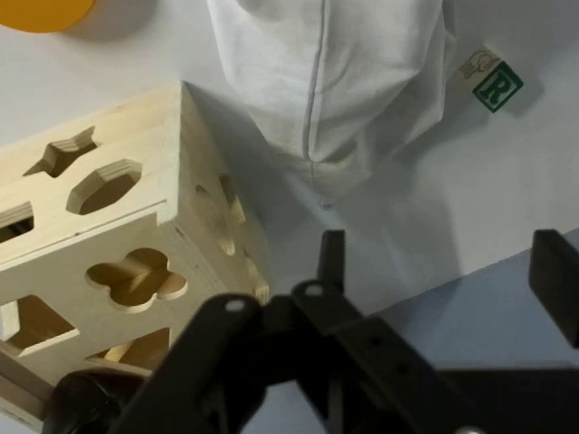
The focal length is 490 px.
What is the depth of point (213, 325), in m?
0.107
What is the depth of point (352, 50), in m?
0.258
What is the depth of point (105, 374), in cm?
26.9
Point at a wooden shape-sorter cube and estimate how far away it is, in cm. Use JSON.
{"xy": [143, 128], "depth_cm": 27.9}
